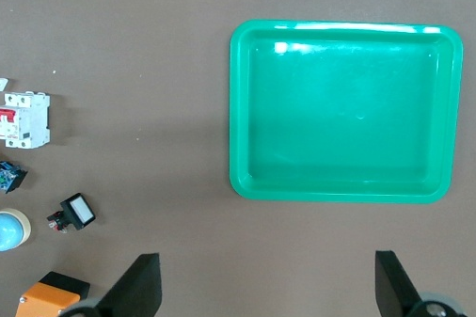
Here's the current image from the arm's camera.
[INFO] distance camera to the green tray: 545 millimetres
[INFO] object width the green tray: 330 millimetres
